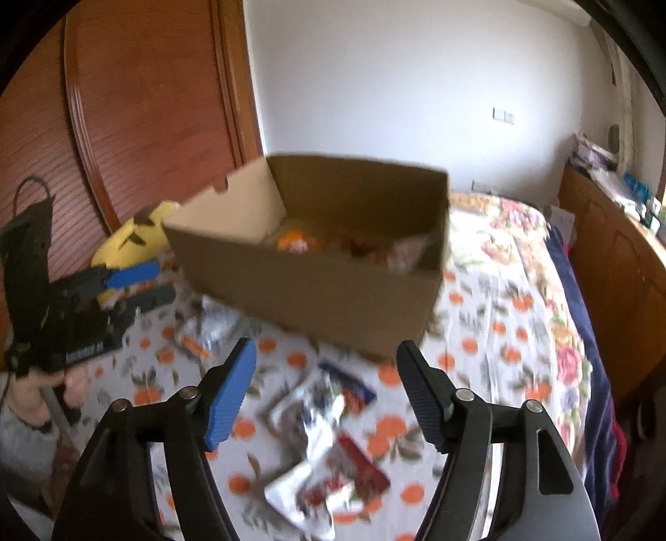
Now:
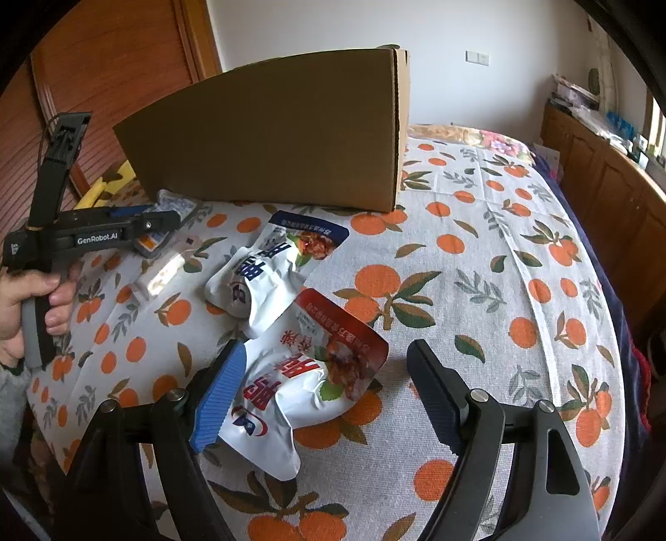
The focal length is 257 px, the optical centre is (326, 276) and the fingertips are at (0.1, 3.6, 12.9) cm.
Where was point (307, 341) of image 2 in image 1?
[343, 465]
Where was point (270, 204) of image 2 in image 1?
[314, 339]
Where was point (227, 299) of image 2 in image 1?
[287, 432]
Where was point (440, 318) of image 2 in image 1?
[426, 453]
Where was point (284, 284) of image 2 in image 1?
[330, 429]
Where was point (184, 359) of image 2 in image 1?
[254, 465]
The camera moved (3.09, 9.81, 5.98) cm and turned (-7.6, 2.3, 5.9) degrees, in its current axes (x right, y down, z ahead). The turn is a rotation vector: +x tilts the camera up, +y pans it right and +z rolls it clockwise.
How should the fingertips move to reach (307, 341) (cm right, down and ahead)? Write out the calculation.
Match in image 1: (343, 465)
Lens distortion: too large to triangulate
Depth by eye ≈ 12.7 cm
Right of the camera = (x − centre x) × depth / focal length = (307 − 326) × 12.7 / 257 = -0.9 cm
Down from the camera = (y − centre y) × depth / focal length = (341 − 276) × 12.7 / 257 = 3.2 cm
Offset = (right, down, depth) − fingertips = (-0.9, 3.2, 12.7) − (0.1, 3.6, 12.9) = (-1.0, -0.4, -0.2) cm
Between the fingers? yes
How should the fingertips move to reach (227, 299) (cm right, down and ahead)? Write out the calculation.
Match in image 1: (287, 432)
Lens distortion: too large to triangulate
Depth by eye ≈ 14.7 cm
Right of the camera ≈ -6.0 cm
Down from the camera ≈ 1.4 cm
Offset = (right, down, depth) − fingertips = (-6.0, 1.4, 14.7) − (0.1, 3.6, 12.9) = (-6.1, -2.2, 1.8) cm
Between the fingers? no
